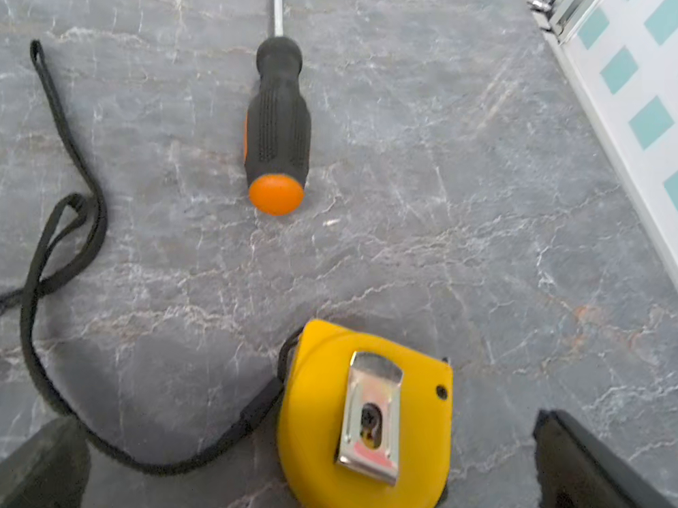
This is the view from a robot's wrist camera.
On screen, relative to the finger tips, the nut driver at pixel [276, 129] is higher.
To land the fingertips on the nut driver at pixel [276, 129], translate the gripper 1.4cm to the left, 2.4cm up and 12.0cm forward.
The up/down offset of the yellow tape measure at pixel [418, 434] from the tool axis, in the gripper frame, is 4.1cm down.
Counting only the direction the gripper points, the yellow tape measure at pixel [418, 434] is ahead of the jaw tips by 3.6cm.
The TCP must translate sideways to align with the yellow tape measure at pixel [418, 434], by 3.5cm to the right.
